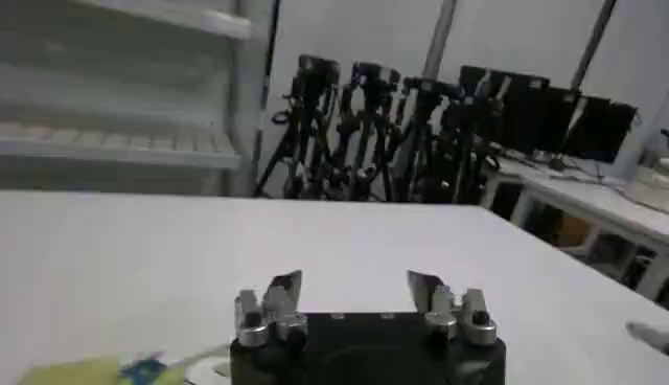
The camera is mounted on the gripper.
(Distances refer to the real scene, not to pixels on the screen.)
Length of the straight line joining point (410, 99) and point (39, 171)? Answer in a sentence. Point (39, 171) lies at a distance from point (410, 99) of about 1.46 metres.
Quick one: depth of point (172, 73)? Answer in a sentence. In this image, the depth of point (172, 73) is roughly 1.19 metres.
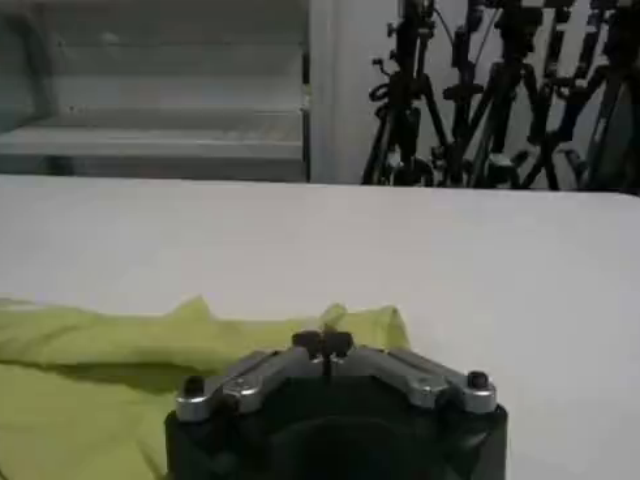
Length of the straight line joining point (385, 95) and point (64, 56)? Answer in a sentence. Point (64, 56) lies at a distance from point (385, 95) of about 1.04 metres.
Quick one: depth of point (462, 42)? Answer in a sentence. In this image, the depth of point (462, 42) is roughly 1.07 metres.
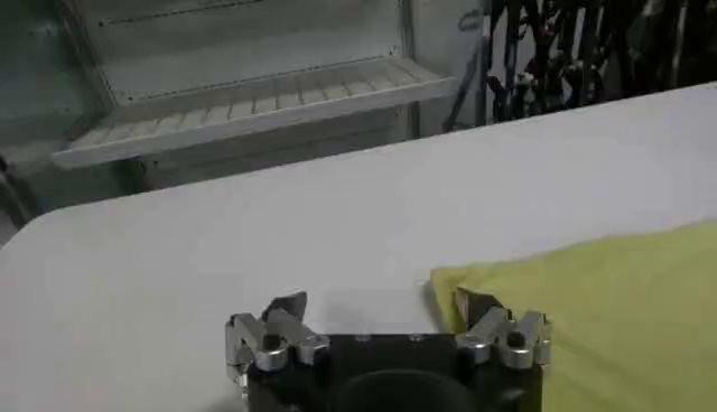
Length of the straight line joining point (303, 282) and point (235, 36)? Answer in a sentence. Point (235, 36) lies at a distance from point (303, 282) of about 1.02 metres.
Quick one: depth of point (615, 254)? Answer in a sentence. In this image, the depth of point (615, 254) is roughly 0.24 metres.
